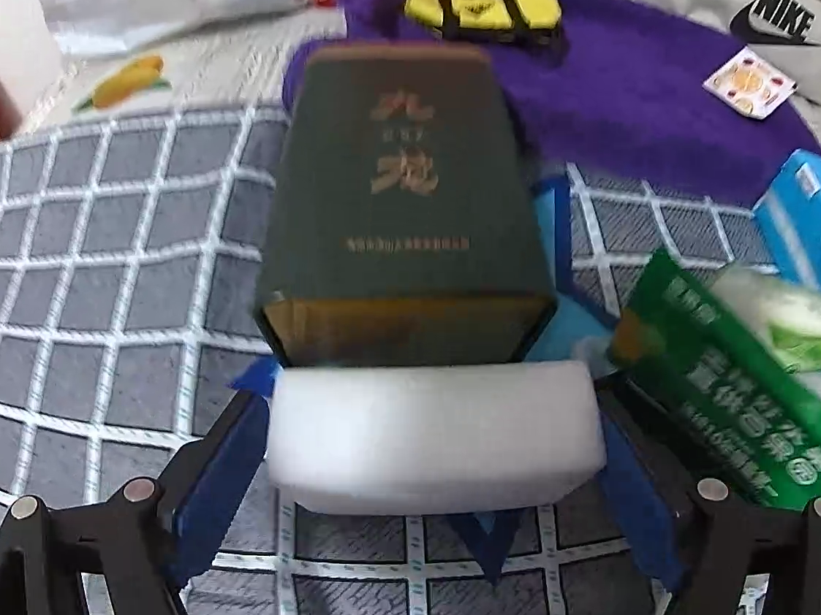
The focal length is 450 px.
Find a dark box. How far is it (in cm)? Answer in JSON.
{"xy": [402, 252], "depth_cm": 11.2}
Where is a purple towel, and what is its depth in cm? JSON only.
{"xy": [642, 126], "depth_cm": 19.5}
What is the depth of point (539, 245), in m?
0.120
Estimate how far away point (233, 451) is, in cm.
8.7
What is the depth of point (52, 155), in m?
0.187
